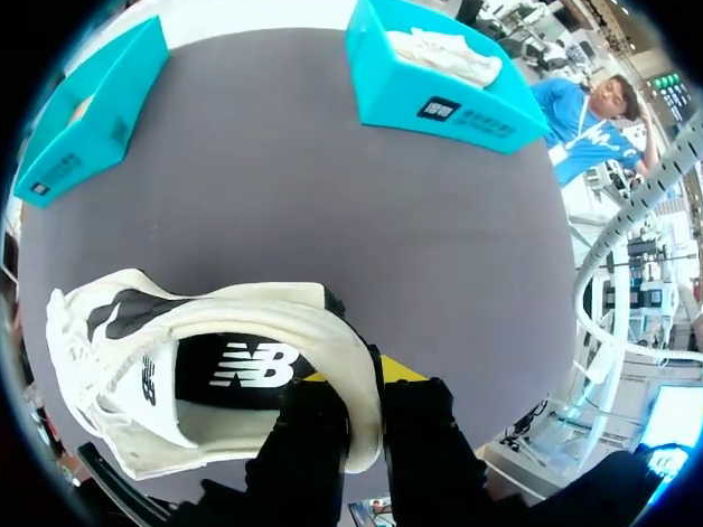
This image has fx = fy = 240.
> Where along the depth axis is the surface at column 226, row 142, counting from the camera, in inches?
10.7 inches
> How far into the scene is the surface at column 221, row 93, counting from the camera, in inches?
10.6 inches
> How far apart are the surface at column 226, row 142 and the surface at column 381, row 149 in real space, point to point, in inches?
9.1 inches
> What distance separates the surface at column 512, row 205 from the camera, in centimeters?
40.4 centimeters
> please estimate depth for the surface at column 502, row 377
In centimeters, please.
35.9 centimeters
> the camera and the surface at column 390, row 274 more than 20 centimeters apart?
yes
